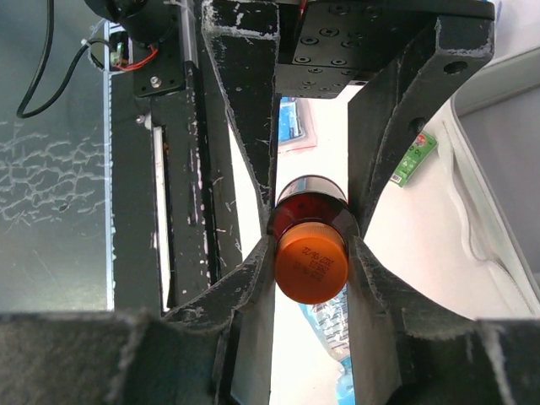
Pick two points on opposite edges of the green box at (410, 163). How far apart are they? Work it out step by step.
Real size ≈ 6.5 cm
Opposite edges: (396, 183), (431, 136)
Apparent size = sqrt((431 - 396)^2 + (183 - 136)^2) = 59 px
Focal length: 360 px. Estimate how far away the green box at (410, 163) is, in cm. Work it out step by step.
Depth = focal length * real size / apparent size = 360 * 6.5 / 59 = 39.7 cm
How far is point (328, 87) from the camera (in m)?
0.179
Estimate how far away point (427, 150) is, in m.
0.396
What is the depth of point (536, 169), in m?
0.387
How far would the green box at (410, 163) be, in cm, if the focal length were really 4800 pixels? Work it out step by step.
Depth = focal length * real size / apparent size = 4800 * 6.5 / 59 = 528.8 cm
